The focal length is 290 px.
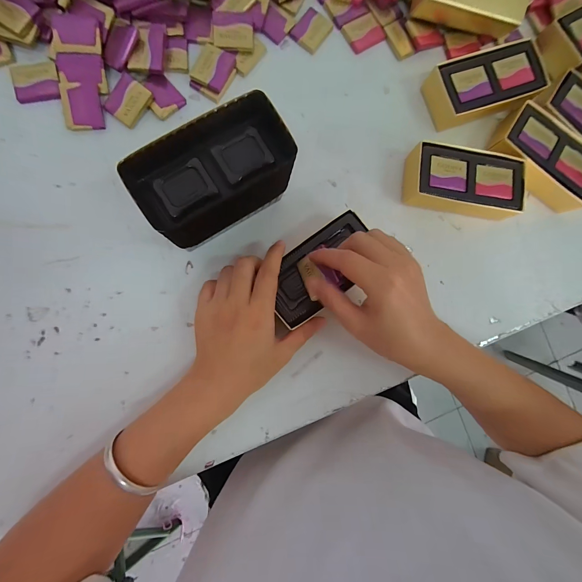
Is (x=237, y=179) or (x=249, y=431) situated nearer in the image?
(x=237, y=179)

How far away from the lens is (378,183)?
12.25 inches

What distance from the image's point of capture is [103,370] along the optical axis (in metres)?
0.265

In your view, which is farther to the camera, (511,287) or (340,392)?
(511,287)

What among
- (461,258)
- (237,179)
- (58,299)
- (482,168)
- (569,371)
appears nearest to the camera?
(237,179)

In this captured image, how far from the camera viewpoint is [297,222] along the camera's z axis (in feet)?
0.986

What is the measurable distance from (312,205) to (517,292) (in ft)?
0.804

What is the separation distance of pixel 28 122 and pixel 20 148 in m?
0.026

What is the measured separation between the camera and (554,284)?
0.321m

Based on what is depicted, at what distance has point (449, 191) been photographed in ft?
0.938

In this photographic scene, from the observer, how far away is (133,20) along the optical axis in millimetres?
278

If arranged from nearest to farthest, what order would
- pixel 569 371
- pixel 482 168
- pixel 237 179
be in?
1. pixel 237 179
2. pixel 482 168
3. pixel 569 371

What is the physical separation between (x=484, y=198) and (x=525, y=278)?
105 millimetres

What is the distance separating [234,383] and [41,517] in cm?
16.7

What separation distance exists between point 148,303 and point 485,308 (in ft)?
1.147

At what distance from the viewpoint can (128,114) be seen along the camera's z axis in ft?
0.904

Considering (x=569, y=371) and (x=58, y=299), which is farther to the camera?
(x=569, y=371)

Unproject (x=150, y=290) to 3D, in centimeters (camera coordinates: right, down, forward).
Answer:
(-13.2, -0.1, 27.3)

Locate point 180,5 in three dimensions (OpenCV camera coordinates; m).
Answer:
(-0.107, -0.278, 0.283)

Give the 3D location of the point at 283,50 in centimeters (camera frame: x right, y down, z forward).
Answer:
(-0.8, -25.2, 30.5)

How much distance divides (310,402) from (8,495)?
0.271 metres

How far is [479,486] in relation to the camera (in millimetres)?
217

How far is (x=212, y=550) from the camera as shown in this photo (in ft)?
0.767
